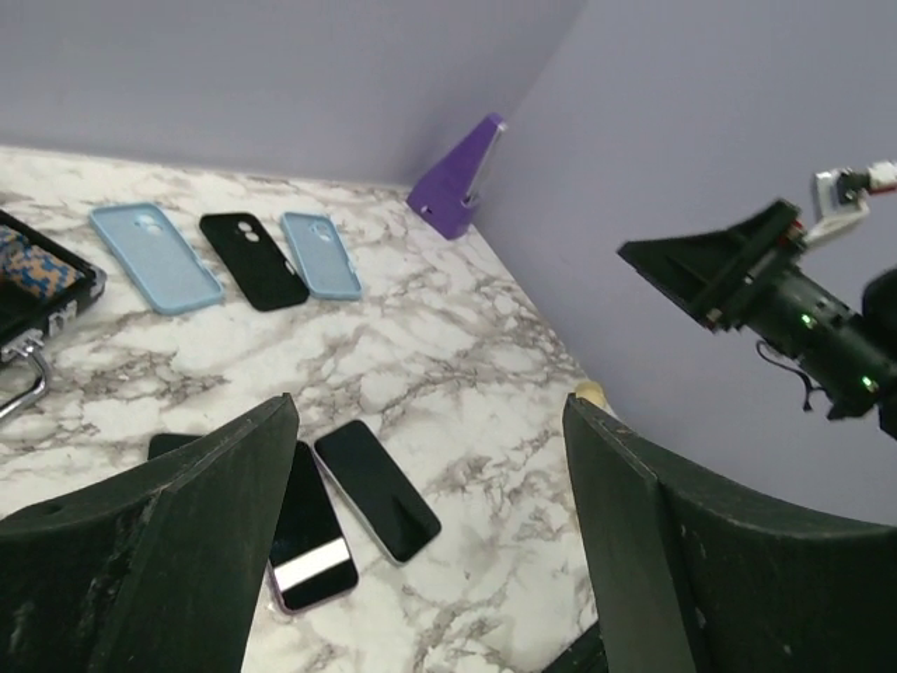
The remaining forward travel before the fingers are even with the phone at pixel (353, 456) is 18.4 cm.
Measured left/right from the fingertips, the phone at pixel (353, 456) sits 9.2 cm to the left.
